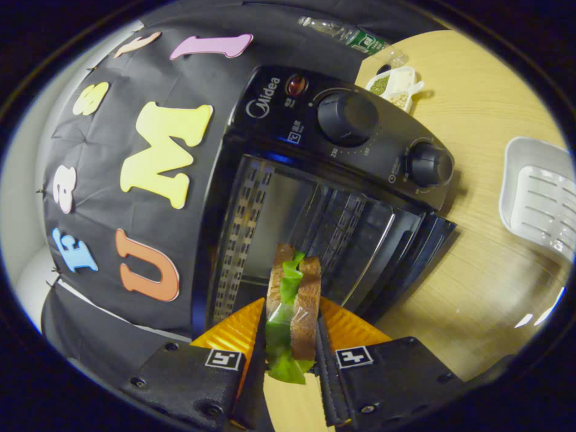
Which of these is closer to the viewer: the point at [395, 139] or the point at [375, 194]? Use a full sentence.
Looking at the point at [395, 139] and the point at [375, 194], the camera sits closer to the point at [395, 139].
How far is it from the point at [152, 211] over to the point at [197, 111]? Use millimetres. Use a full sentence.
The point at [197, 111] lies at a distance from the point at [152, 211] of about 367 mm.
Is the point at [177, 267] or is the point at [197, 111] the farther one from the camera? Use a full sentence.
Of the point at [177, 267] and the point at [197, 111], the more remote from the camera is the point at [177, 267].
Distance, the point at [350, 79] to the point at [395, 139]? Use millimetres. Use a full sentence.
The point at [350, 79] and the point at [395, 139] sit about 493 mm from each other.
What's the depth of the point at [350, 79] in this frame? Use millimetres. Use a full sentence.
Measured from the camera, the point at [350, 79] is 398 mm away.
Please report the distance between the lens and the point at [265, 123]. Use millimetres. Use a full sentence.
The camera is separated from the point at [265, 123] by 90 mm.
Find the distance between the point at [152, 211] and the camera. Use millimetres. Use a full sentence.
The point at [152, 211] is at a depth of 504 mm.
